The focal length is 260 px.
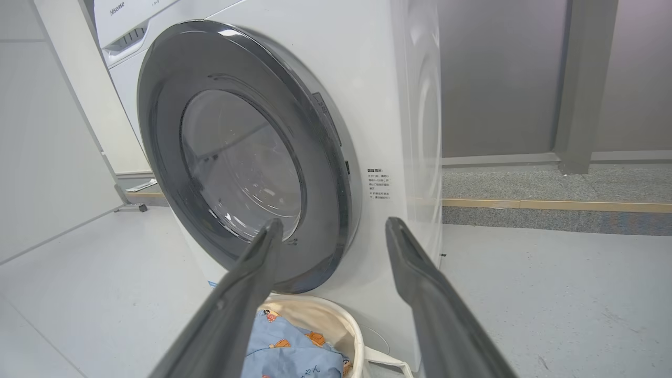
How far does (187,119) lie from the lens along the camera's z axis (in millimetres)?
519

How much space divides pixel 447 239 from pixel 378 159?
73.5 cm

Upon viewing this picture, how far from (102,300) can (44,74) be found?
5.010 feet

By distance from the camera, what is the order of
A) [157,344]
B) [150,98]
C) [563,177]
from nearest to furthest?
[150,98] < [157,344] < [563,177]

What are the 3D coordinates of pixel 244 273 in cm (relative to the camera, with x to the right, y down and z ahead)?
(-2.7, 2.6, 7.8)

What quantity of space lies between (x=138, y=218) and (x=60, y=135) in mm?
704

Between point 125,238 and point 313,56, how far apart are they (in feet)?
6.027

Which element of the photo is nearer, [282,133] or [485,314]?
[282,133]

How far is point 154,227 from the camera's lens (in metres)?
1.642

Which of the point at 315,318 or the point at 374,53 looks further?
the point at 315,318

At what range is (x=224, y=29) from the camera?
0.336 meters

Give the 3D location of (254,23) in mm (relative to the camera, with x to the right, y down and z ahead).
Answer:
(-112, -233, 362)

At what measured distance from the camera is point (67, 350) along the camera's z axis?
2.645 ft

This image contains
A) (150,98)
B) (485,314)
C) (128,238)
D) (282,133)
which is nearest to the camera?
(282,133)

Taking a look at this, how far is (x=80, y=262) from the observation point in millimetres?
1380

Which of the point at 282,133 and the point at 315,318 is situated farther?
the point at 315,318

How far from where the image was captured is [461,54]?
1047mm

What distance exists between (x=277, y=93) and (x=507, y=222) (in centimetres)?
99.0

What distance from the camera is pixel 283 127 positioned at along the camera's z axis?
1.244 ft

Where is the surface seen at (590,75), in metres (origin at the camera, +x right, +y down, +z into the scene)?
(0.881, -0.383, 0.840)

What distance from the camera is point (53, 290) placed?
115.8 cm

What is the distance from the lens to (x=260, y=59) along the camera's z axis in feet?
1.049

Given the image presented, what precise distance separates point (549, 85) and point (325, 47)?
1.105 meters
